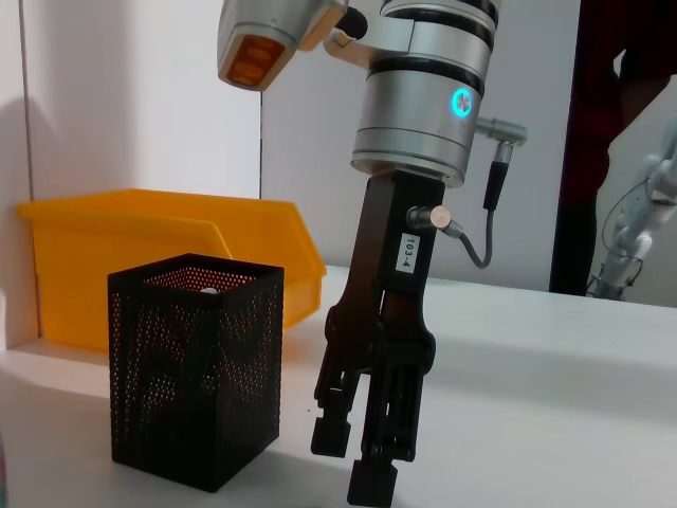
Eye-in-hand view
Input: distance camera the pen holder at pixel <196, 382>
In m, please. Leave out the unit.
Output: 0.334
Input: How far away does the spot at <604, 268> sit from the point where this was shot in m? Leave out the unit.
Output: 1.955
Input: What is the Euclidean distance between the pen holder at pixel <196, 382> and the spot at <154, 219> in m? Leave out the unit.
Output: 0.180
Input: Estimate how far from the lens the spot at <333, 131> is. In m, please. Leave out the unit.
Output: 0.877
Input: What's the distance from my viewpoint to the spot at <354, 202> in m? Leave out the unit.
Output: 0.884
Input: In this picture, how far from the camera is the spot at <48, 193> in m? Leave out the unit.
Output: 0.562
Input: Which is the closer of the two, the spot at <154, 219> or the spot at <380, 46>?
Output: spot at <380, 46>
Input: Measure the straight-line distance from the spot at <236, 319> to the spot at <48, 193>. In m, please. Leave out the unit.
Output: 0.308
